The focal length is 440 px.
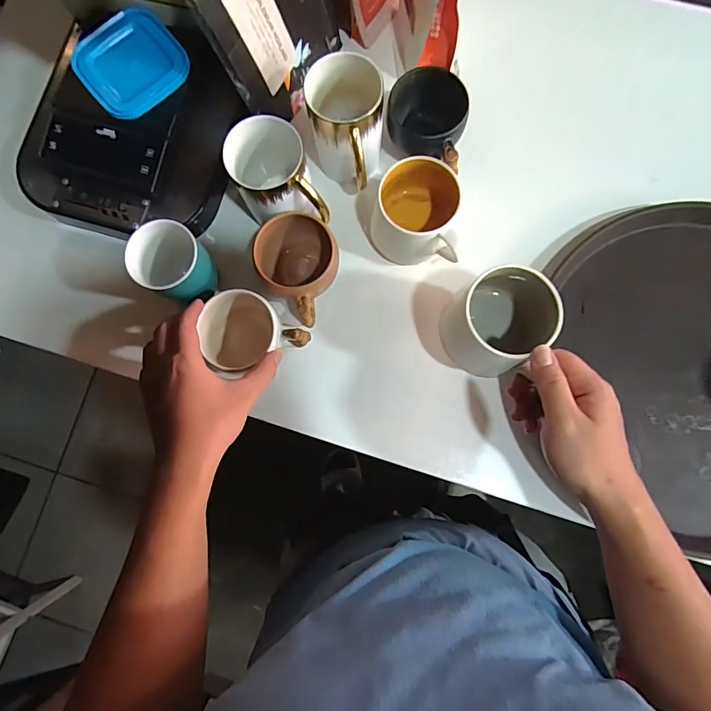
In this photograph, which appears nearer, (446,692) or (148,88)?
(446,692)

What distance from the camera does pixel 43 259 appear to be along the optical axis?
497 mm

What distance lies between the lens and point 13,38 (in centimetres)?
51.0

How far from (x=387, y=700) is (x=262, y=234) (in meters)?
0.368

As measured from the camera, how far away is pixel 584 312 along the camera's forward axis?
0.456 m

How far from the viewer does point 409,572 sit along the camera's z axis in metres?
0.326

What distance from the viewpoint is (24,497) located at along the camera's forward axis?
4.574 feet

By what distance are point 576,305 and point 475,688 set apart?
1.195 ft

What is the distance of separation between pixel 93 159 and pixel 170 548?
390 millimetres

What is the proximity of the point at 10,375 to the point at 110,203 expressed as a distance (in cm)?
135.3

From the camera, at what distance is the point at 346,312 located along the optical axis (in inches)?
18.27

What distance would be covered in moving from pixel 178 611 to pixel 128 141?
1.436 feet

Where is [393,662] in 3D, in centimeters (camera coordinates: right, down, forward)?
(2.1, 16.9, 24.0)

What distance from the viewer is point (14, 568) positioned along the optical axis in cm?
133.2

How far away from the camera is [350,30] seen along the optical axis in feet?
1.621

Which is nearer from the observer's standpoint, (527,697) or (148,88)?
(527,697)

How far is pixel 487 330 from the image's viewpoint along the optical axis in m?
0.416

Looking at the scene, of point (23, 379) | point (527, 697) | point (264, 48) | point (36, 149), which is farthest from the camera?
point (23, 379)

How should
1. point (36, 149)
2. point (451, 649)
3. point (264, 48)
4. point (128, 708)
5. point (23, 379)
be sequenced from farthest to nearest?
point (23, 379)
point (36, 149)
point (264, 48)
point (128, 708)
point (451, 649)

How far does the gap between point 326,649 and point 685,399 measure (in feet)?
1.371

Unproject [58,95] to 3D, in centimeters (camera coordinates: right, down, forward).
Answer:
(-30.7, -26.9, 45.2)

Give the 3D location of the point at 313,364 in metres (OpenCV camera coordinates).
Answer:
(-0.044, 0.010, 0.461)

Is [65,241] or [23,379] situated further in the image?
[23,379]
